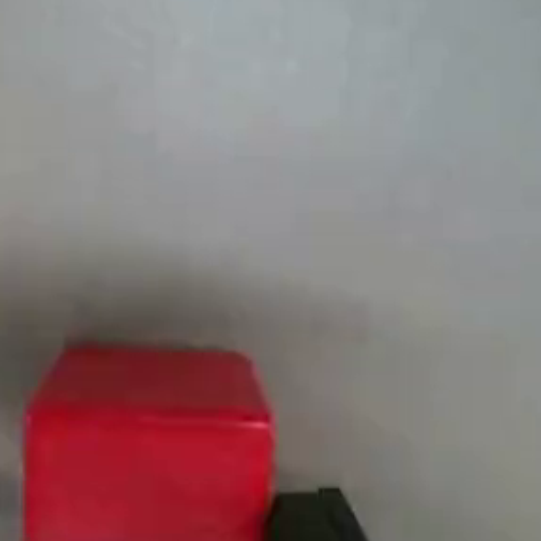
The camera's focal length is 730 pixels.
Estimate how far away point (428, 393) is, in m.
0.186
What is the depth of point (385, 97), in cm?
17.7
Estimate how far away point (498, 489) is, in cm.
18.9
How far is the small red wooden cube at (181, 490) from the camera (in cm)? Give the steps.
Actual size: about 4.7 cm
Edge pixels: (22, 483), (273, 495)
Apparent size = sqrt((273 - 22)^2 + (495 - 483)^2) = 251 px
Depth = focal length * actual size / apparent size = 730 * 4.7 / 251 = 13.7 cm
